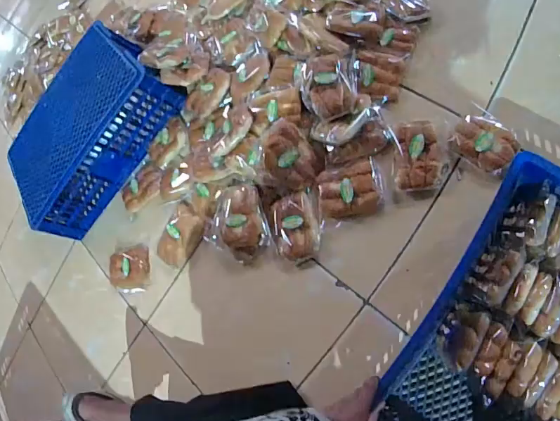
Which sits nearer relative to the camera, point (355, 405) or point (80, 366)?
point (355, 405)

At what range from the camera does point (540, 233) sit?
584 mm

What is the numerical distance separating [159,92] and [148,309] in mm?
572

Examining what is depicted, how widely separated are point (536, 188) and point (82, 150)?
105.9cm

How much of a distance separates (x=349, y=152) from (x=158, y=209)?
1.685ft

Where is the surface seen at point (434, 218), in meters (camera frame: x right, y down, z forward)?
(0.300, 0.018, 0.799)

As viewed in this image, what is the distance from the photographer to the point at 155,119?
44.46 inches

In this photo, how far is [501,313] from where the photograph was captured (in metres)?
0.596

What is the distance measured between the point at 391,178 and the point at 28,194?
101.9 centimetres

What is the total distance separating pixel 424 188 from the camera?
80.1 cm

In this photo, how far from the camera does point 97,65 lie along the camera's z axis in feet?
3.504

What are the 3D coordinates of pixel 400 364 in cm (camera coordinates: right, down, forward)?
(18.9, 23.1, 61.0)

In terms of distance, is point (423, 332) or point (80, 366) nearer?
point (423, 332)

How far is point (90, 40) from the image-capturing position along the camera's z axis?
45.06 inches

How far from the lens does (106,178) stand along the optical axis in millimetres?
1148

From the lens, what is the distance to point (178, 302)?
1024 mm

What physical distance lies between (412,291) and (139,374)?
722 millimetres

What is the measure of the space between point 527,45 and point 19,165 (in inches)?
57.09

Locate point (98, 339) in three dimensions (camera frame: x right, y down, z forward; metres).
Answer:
(-0.513, 0.383, 1.137)

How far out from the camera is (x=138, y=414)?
31.62 inches
